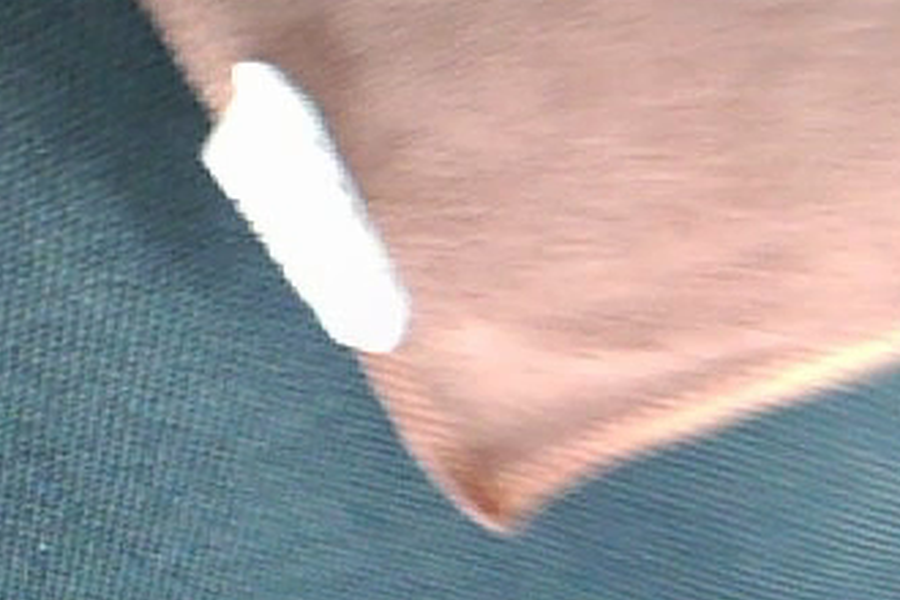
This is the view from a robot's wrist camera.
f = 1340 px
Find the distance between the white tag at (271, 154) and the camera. ~18 cm.
